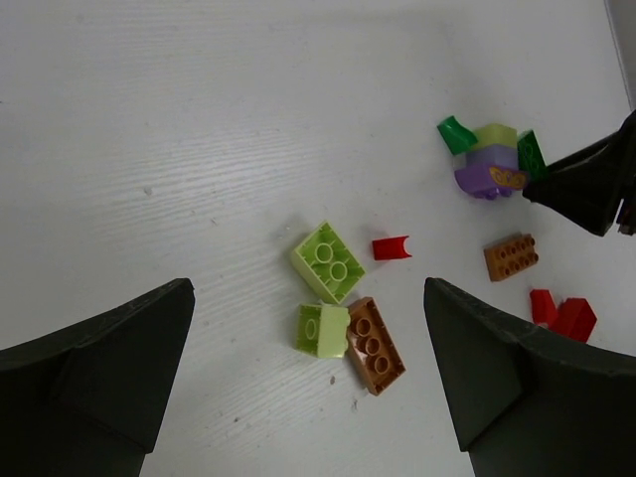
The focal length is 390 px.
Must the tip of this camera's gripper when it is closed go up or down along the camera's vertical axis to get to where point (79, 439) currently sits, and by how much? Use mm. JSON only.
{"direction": "down", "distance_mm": 26}

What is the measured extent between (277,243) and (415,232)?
0.124m

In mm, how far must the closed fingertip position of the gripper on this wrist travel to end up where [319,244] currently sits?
104

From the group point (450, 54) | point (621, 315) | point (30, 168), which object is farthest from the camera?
point (621, 315)

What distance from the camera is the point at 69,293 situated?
0.658 feet

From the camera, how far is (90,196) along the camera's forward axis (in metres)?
0.209

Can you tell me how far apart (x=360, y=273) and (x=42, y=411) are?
20.9 cm

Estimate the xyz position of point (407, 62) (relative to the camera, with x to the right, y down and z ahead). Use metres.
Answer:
(0.075, -0.157, 0.334)

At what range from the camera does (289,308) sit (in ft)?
0.857

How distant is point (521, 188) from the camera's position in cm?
34.7

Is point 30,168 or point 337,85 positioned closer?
point 30,168

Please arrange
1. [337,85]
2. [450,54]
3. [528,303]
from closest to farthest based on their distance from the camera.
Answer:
[337,85] < [450,54] < [528,303]

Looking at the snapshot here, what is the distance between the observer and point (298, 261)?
251mm

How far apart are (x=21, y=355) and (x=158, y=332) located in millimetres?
44

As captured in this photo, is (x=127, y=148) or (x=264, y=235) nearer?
(x=127, y=148)

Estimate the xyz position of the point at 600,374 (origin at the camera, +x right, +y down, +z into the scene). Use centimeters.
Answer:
(4.1, 1.9, 5.6)

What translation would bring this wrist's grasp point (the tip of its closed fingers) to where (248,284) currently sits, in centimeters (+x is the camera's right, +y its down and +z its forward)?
(-4.0, 1.0, 9.9)

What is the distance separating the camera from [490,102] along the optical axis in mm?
385

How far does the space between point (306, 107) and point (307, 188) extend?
5.9 centimetres

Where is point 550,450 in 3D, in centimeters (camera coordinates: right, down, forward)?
(4.2, 3.8, 7.1)

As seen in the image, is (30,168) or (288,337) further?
(288,337)

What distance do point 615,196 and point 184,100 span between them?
0.324m

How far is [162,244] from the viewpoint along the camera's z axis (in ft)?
0.738

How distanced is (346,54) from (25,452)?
1.008 feet

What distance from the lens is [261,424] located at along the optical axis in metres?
0.245

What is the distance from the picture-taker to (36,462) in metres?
0.072

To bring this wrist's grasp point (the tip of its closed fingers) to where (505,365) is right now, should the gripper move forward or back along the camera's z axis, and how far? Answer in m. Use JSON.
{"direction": "back", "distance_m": 0.065}
